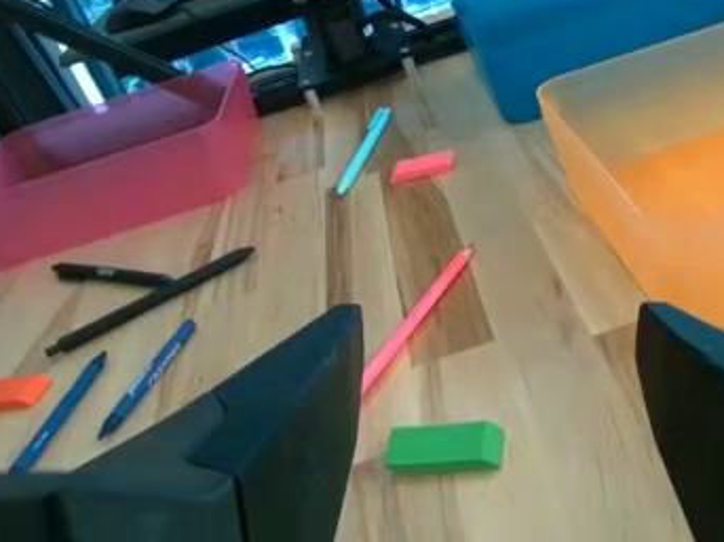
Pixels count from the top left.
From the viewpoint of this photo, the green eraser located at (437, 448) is 28.8 cm away.
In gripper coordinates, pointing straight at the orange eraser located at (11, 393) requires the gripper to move down.
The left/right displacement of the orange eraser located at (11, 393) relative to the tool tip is 27.1 cm to the left.
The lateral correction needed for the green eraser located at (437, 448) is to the left.
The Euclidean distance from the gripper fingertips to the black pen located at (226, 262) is 39.9 cm.
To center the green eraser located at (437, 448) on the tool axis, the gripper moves 1.4 cm to the left and 13.8 cm down.
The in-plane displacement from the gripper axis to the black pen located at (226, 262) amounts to 16.3 cm to the left and 14.3 cm down.
